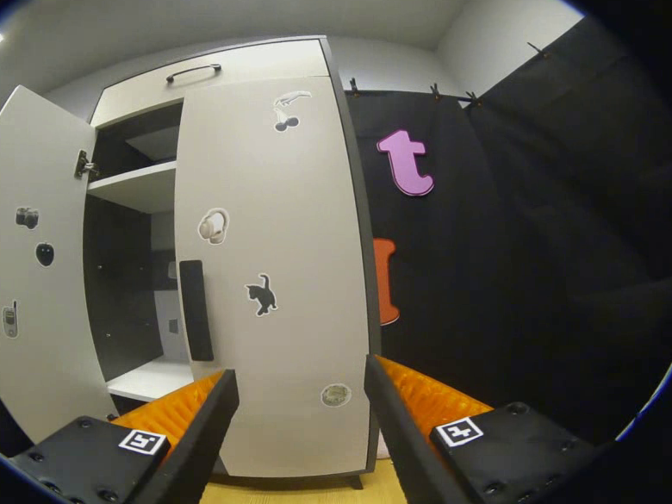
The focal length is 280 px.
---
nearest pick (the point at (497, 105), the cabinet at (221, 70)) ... the cabinet at (221, 70)
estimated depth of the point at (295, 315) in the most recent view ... 12.8 inches
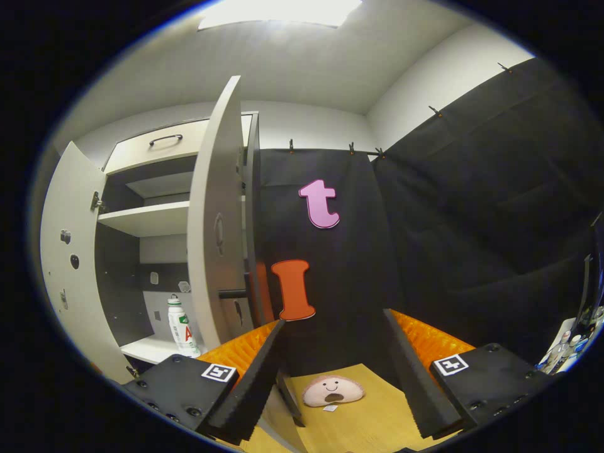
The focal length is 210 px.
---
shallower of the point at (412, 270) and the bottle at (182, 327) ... the bottle at (182, 327)
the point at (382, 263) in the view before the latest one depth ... 33.4 inches
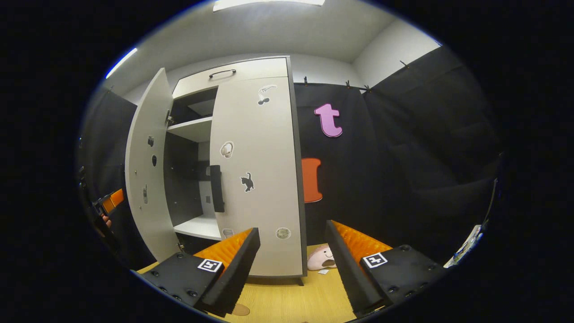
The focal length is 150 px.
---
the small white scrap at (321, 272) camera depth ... 23.0 inches
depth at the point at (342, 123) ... 35.3 inches
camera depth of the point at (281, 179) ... 14.4 inches
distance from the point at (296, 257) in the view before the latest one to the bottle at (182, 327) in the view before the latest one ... 21.8 inches
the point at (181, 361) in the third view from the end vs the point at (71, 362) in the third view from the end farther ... the point at (181, 361) in the third view from the end
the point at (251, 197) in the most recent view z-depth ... 14.1 inches
